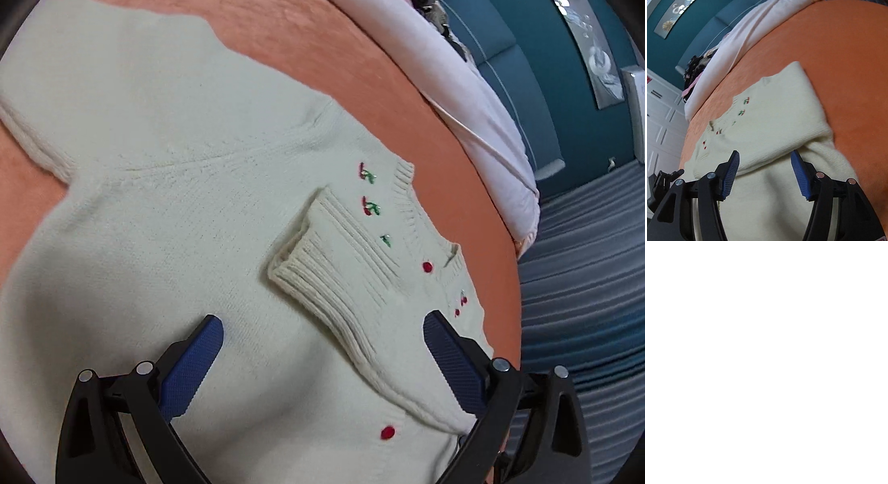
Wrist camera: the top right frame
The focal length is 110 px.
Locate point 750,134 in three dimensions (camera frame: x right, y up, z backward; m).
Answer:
(-0.030, -0.026, -0.204)

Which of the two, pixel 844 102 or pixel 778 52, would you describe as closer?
pixel 844 102

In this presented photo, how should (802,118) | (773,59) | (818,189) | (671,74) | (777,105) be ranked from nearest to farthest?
1. (818,189)
2. (802,118)
3. (777,105)
4. (773,59)
5. (671,74)

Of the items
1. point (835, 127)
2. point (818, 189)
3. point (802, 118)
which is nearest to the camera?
point (818, 189)

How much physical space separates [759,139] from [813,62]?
0.642 feet

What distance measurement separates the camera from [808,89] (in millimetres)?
172

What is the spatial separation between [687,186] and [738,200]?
0.133 metres

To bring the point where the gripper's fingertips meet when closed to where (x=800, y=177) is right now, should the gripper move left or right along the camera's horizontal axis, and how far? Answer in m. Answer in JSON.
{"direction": "right", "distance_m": 0.030}

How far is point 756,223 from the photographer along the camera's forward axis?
0.385ft

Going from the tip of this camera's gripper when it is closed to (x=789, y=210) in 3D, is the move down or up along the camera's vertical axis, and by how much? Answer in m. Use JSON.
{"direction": "down", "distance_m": 0.069}

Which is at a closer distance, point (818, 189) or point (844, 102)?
point (818, 189)

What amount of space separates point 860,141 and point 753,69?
423mm

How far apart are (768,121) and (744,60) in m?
0.541

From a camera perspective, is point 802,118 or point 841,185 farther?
point 802,118

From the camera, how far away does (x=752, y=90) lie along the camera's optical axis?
296 millimetres

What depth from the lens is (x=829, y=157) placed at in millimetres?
110

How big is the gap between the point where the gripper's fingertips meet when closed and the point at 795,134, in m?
0.046

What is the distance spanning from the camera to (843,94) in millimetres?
138

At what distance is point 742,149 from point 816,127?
0.429 feet

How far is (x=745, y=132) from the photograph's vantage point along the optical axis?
219mm

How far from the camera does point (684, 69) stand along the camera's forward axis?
50.10 inches

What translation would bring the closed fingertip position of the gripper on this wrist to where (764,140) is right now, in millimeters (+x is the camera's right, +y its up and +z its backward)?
(-2, 11, -43)

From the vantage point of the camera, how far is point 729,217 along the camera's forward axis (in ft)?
0.483

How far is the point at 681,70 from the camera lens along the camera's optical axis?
1.233m

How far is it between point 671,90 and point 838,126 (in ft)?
7.327

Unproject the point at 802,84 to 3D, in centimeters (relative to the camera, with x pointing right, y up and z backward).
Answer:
(6.0, 6.2, -18.3)

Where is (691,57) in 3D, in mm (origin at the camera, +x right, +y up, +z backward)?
(-1078, 924, -1178)
